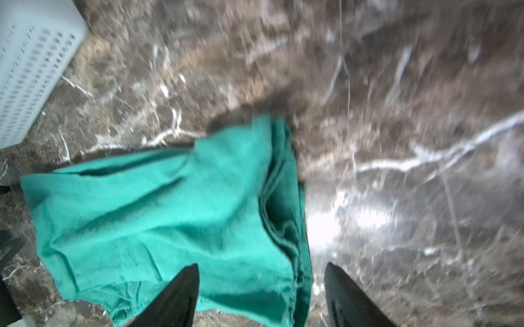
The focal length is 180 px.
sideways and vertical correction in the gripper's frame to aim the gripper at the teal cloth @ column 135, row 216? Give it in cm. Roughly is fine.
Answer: 16 to the left, 7 down
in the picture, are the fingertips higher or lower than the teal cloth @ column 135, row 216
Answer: lower
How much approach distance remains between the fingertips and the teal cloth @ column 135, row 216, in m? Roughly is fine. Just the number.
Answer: 0.12
